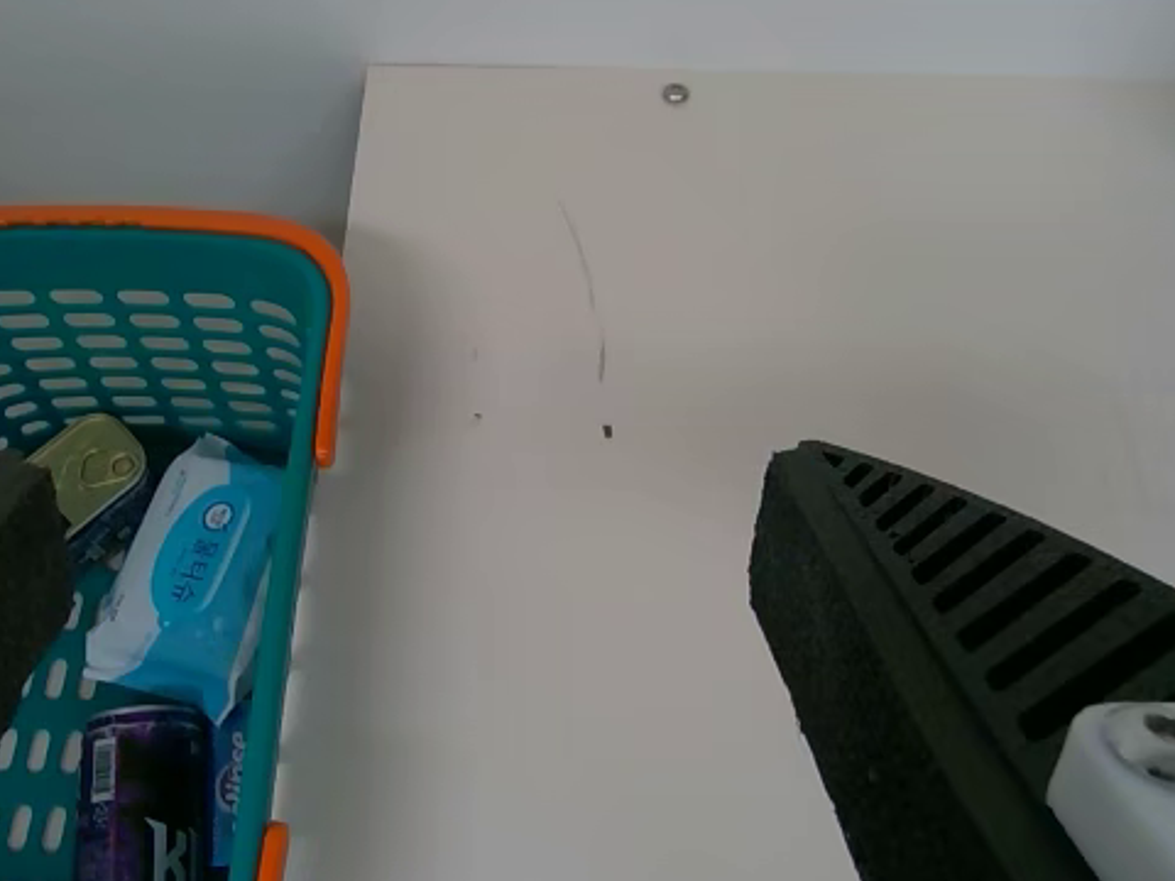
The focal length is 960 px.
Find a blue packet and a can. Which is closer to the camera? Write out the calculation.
Blue packet: at (194, 564), depth: about 49.5 cm
Can: at (143, 847), depth: about 42.4 cm
Compare the depths: 42.4 < 49.5
Answer: can
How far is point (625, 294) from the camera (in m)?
0.460
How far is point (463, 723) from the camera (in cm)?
36.7
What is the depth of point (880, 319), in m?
0.451
